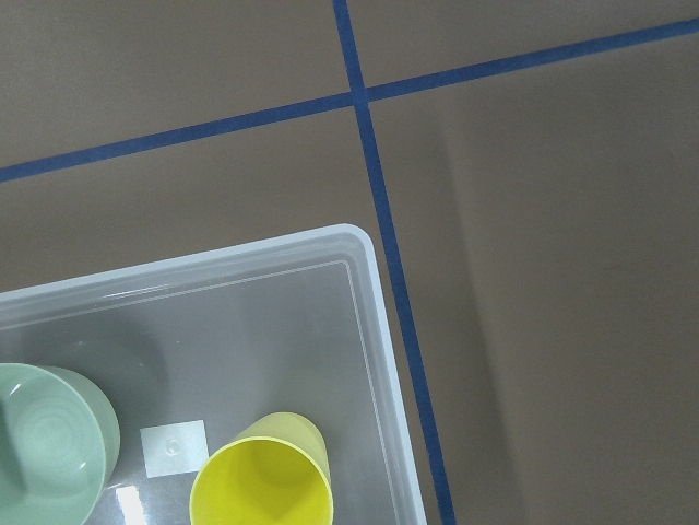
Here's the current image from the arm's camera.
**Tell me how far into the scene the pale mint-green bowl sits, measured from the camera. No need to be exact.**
about 35 cm

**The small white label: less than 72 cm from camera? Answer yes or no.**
yes

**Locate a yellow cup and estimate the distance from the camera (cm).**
x=262, y=483, 34 cm

